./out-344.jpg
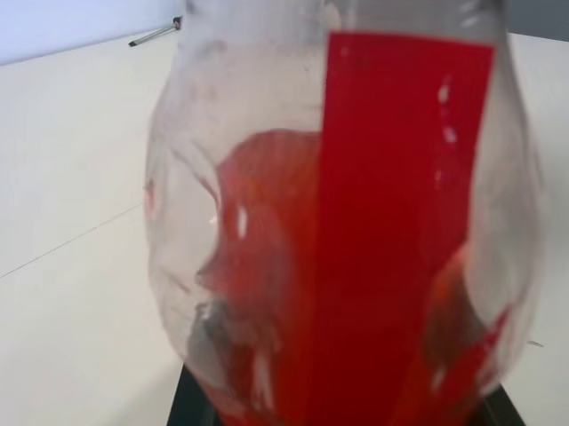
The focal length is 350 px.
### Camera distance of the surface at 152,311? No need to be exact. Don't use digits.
Seventeen centimetres.

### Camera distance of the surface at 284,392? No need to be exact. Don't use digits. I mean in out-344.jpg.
Six centimetres.

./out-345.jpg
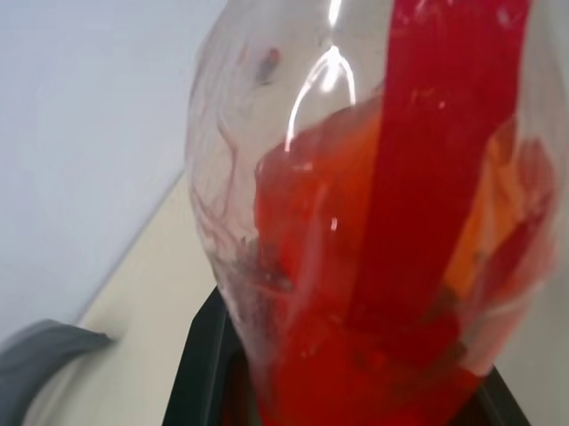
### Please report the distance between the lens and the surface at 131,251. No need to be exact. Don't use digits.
Forty-eight centimetres.

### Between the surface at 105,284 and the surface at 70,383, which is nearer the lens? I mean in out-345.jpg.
The surface at 70,383.

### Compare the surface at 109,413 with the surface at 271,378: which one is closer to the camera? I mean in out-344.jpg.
The surface at 271,378.

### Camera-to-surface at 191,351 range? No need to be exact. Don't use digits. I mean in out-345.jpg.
Six centimetres.

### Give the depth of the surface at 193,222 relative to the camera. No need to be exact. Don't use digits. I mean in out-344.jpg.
Nineteen centimetres.

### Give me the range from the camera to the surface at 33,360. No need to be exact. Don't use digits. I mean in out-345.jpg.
Thirty-four centimetres.

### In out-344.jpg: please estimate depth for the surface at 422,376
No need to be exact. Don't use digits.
Eight centimetres.

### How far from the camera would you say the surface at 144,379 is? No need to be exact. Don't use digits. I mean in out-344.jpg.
Fourteen centimetres.

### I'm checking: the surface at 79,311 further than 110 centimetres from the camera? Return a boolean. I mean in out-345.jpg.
False

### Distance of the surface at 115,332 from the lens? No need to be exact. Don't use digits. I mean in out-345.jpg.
Thirty-eight centimetres.

